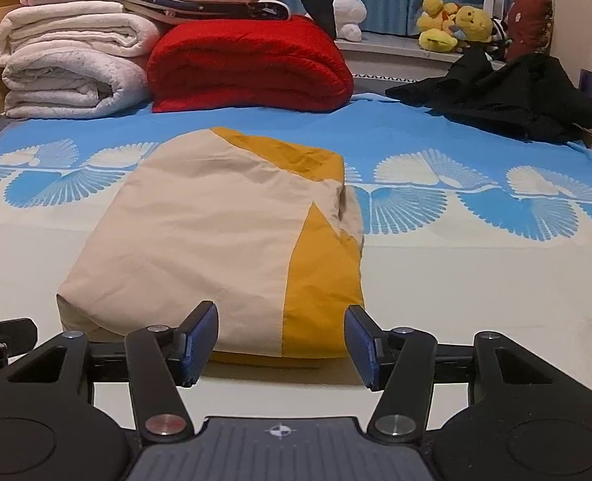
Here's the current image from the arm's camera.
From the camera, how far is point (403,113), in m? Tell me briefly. Looks like 1.078 meters.
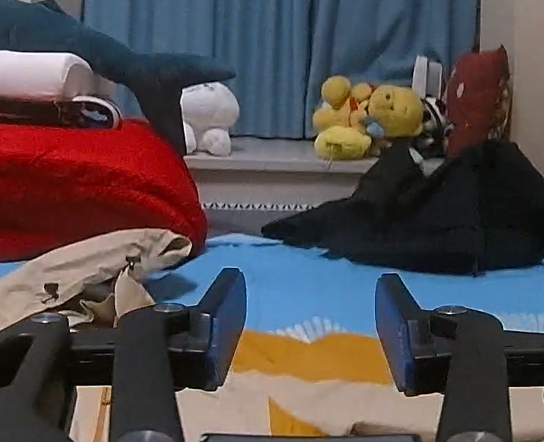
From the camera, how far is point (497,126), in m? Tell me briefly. Looks like 1.623 meters.
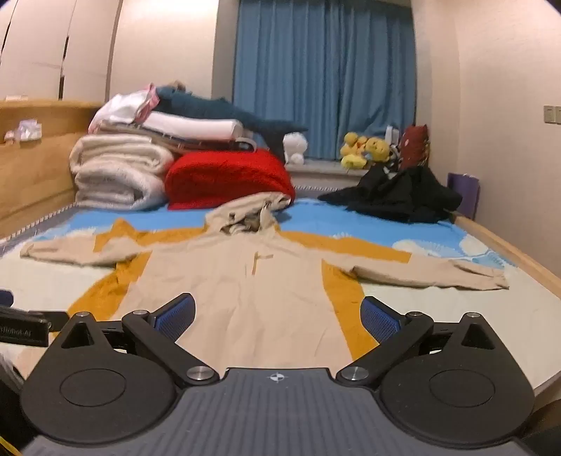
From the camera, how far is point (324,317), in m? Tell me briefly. Looks like 0.473 meters.
